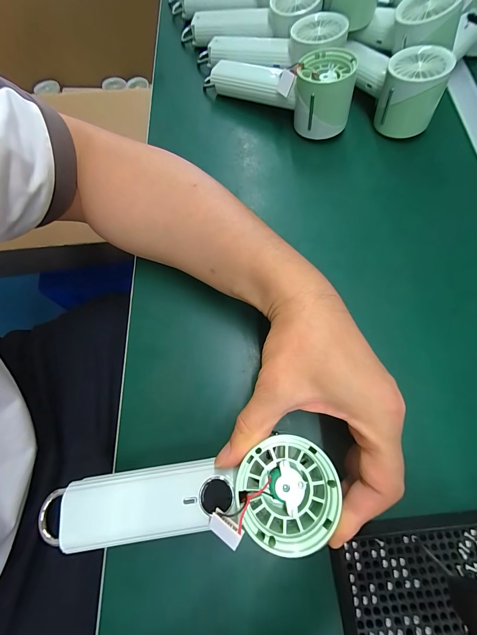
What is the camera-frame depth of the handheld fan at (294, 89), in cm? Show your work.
Edge pixels: (204, 86), (356, 71)
Physical size across the line of sight ≈ 18.3 cm
Size in the image = √((356 − 204)² + (86 − 71)²) = 153 px
Focal length ≈ 280 px
Distance = focal length × physical size / size in the image = 280 × 18.3 / 153 = 33.5 cm
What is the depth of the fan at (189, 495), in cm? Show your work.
Edge pixels: (47, 495), (343, 495)
Physical size across the line of sight ≈ 18.7 cm
Size in the image = 343 − 47 = 296 px
Distance = focal length × physical size / size in the image = 280 × 18.7 / 296 = 17.7 cm
